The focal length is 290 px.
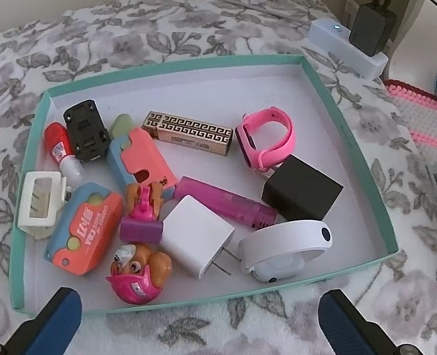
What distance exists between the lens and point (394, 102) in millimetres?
334

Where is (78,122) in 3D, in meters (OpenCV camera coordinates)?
(-0.129, -0.054, 0.240)

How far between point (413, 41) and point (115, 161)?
405mm

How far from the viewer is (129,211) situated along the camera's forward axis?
175mm

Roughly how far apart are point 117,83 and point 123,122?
0.06 metres

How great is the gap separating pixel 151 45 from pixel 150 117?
0.15 metres

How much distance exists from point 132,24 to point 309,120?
0.31m

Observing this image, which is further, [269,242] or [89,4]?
[89,4]

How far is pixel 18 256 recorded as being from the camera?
0.581 ft

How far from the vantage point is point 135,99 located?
29.2 cm

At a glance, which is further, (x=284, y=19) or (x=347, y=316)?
(x=284, y=19)

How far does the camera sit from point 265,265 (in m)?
0.18

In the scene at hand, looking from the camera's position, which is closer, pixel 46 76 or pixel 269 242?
pixel 269 242

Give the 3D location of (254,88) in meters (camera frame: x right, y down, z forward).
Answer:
(0.040, -0.098, 0.304)

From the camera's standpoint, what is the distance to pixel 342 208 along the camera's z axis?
23.2cm

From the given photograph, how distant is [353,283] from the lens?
0.655 ft

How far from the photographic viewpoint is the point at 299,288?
0.645 feet

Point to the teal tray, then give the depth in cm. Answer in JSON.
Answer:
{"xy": [351, 139], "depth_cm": 24.1}
